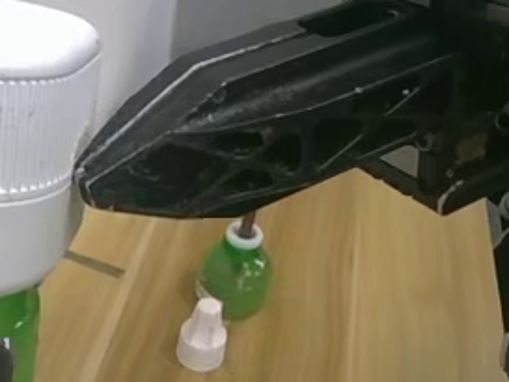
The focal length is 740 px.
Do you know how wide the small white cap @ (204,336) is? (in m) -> ~0.025 metres.
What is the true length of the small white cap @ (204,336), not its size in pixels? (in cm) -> ~4.3 centimetres.
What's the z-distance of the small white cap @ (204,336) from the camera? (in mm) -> ~409 millimetres.
